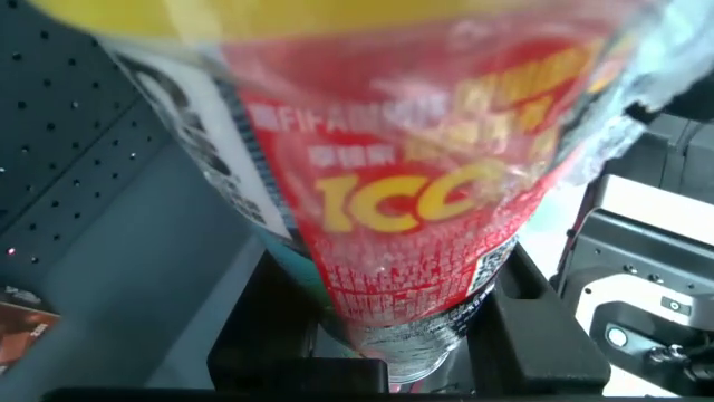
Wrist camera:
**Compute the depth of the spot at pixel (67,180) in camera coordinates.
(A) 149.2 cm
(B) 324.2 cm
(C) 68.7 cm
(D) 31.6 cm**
(D) 31.6 cm

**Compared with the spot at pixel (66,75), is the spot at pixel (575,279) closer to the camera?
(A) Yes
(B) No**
(B) No

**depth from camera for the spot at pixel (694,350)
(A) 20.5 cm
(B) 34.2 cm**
(B) 34.2 cm

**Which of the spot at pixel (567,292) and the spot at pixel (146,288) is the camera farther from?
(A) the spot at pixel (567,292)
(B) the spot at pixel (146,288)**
(A) the spot at pixel (567,292)

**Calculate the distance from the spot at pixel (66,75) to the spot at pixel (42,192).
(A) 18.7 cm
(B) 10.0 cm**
(B) 10.0 cm

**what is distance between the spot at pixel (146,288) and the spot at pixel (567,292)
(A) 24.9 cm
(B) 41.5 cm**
(B) 41.5 cm

